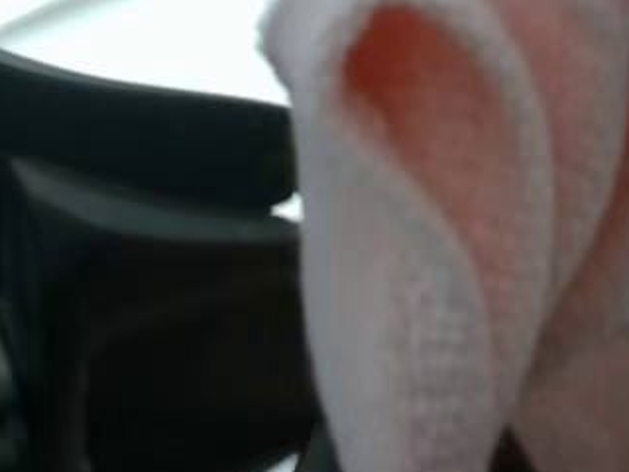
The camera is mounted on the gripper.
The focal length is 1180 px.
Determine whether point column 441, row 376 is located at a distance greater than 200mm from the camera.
No.
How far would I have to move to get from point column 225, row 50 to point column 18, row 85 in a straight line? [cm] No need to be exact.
8cm.
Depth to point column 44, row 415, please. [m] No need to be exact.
0.13m.
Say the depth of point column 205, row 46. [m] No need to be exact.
0.26m.
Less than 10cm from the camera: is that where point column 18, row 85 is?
No.
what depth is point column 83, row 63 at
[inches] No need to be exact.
12in.
